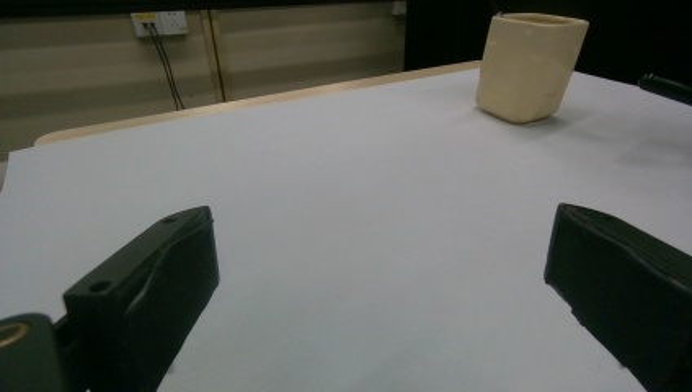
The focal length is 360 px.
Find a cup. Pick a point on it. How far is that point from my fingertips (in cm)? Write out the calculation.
Where the fingertips would meet: pixel (376, 219), depth: about 11.4 cm
Cup: pixel (534, 41), depth: about 36.5 cm
Ahead = object depth - fingertip depth = 36.5 - 11.4 = 25.1 cm
Right of the fingertips: about 18.5 cm
Down from the fingertips: about -16.8 cm
Distance = sqrt(ahead^2 + right^2 + down^2) = sqrt(25.1^2 + 18.5^2 + (-16.8)^2) = 35.4 cm
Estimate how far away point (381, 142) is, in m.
0.371
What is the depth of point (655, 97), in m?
0.508
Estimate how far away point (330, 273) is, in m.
0.218
